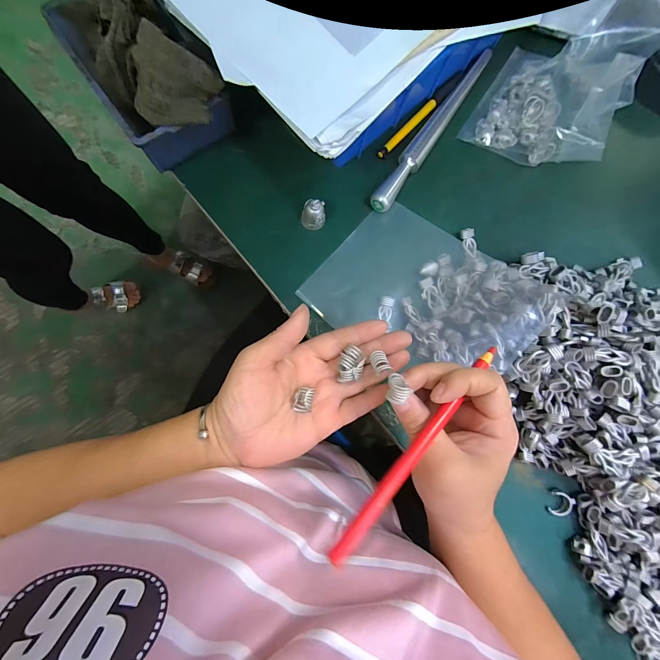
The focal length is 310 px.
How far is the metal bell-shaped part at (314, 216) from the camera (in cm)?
30.8
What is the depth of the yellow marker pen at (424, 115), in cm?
35.5
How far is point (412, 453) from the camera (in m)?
0.191
